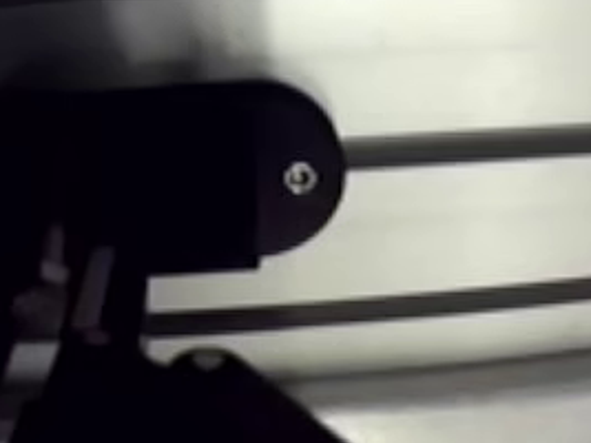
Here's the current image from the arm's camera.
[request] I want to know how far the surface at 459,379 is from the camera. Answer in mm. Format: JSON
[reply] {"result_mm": 254}
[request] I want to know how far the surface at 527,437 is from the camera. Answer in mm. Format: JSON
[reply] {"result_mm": 260}
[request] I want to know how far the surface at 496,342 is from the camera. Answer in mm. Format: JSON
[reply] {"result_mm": 253}
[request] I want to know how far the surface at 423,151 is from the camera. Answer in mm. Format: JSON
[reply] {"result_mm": 219}
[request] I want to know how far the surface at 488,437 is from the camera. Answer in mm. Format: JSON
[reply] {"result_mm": 258}
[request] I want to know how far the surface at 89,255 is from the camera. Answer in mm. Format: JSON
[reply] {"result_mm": 183}
